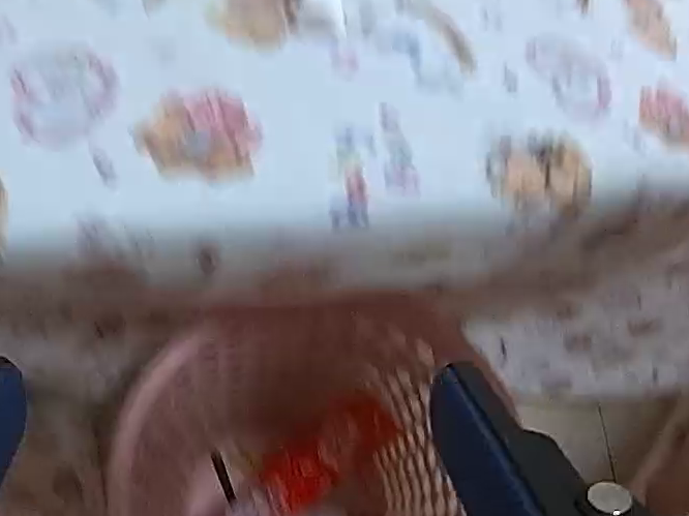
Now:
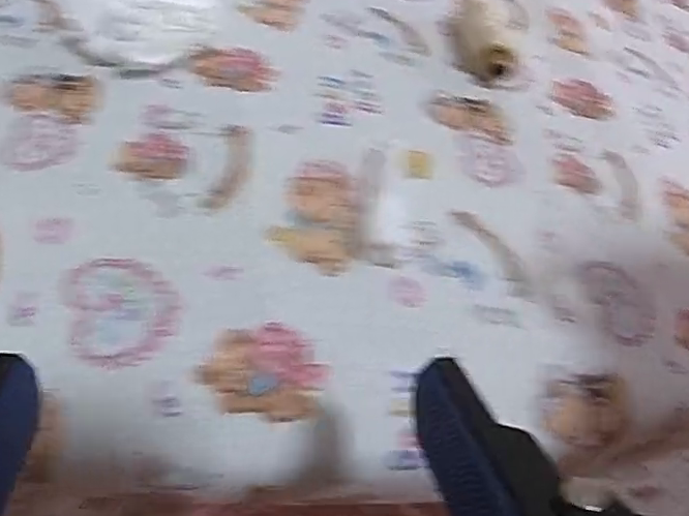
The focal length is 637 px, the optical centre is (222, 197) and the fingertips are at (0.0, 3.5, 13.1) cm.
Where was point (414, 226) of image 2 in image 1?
[354, 8]
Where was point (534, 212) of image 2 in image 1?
out of view
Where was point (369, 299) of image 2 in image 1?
[307, 72]
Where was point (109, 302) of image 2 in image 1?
[53, 89]
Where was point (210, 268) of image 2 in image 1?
[150, 53]
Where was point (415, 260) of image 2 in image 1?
[353, 38]
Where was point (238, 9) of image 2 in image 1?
out of view
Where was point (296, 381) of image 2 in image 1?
[234, 143]
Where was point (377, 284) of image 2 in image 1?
[315, 60]
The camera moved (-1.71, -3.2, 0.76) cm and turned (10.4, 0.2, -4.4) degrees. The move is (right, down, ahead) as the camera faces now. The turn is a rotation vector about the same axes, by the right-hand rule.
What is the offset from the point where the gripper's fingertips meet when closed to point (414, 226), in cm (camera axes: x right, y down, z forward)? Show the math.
In image 1: (354, 8)
Lens distortion: too large to triangulate
Estimated depth ≈ 20.5 cm
Right of the camera ≈ 6.4 cm
Down from the camera ≈ 1.0 cm
Offset = (right, down, depth) − fingertips = (6.4, 1.0, 20.5) − (0.0, 3.5, 13.1) = (6.4, -2.5, 7.4) cm
Between the fingers? no
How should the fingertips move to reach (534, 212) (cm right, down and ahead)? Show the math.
In image 1: out of view, so can't triangulate
Estimated depth ≈ 21.5 cm
Right of the camera ≈ 11.5 cm
Down from the camera ≈ 0.6 cm
Offset = (right, down, depth) − fingertips = (11.5, 0.6, 21.5) − (0.0, 3.5, 13.1) = (11.5, -2.9, 8.4) cm
Between the fingers? no
